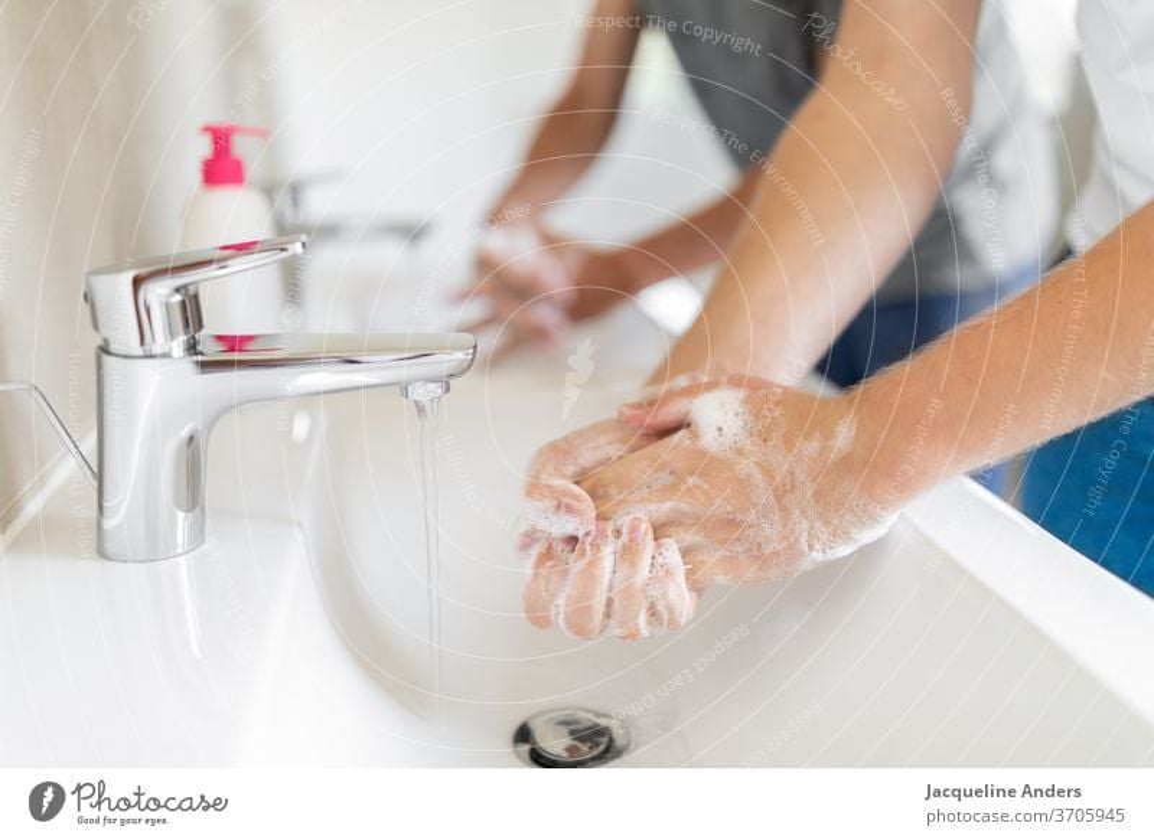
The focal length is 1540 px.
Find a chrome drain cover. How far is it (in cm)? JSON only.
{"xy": [570, 738], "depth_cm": 89.9}
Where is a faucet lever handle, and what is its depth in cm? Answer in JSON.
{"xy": [168, 293], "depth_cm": 73.9}
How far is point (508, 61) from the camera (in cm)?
111.7
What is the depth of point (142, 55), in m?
0.947
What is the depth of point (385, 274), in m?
1.134
